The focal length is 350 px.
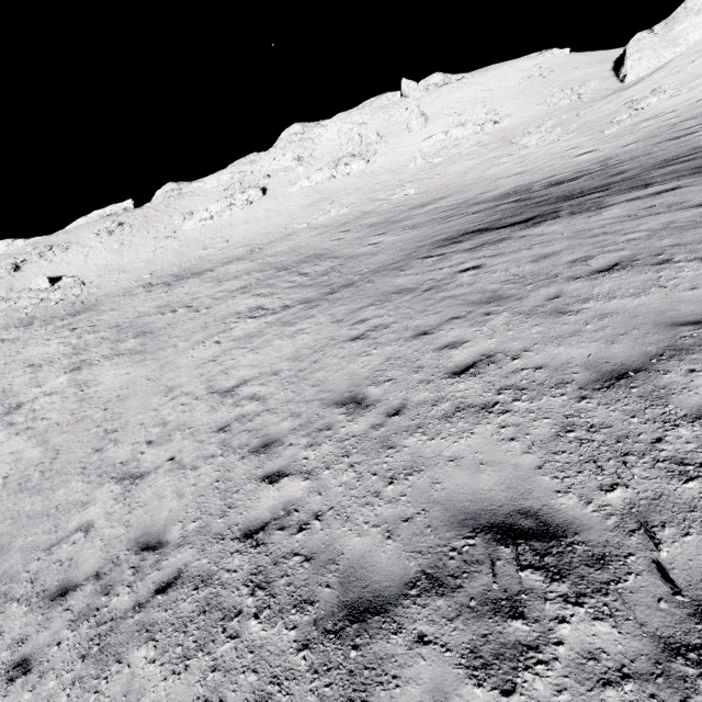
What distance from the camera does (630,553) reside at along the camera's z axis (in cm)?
287

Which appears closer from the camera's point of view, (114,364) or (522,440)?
(522,440)

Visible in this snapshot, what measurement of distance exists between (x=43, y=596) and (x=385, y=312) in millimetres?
9573

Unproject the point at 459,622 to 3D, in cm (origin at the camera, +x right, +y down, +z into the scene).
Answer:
(91, 229, 296)

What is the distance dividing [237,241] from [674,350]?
44.3 m

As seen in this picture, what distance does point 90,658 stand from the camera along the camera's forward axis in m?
4.45

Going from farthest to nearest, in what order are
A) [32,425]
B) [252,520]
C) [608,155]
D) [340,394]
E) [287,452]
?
1. [608,155]
2. [32,425]
3. [340,394]
4. [287,452]
5. [252,520]

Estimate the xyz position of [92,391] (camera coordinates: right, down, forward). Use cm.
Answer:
(-1249, 194, 1697)

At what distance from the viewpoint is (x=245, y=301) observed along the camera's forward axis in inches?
795

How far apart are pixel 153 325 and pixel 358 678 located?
79.3ft

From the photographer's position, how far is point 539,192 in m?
19.8

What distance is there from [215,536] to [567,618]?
466 cm

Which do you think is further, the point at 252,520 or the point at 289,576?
the point at 252,520

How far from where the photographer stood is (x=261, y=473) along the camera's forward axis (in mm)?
6285

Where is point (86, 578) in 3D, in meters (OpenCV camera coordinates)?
(-4.56, 3.92, 6.04)

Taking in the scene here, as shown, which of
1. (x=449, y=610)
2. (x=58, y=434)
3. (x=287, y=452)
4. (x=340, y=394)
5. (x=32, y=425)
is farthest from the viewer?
(x=32, y=425)

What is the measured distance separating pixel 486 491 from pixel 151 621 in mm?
4508

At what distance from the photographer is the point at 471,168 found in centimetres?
3591

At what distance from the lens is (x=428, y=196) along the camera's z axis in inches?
1314

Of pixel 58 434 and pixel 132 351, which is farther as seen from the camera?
pixel 132 351

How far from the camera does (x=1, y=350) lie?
28.9m

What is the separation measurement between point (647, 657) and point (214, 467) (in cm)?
685

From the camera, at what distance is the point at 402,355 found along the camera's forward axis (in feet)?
25.3
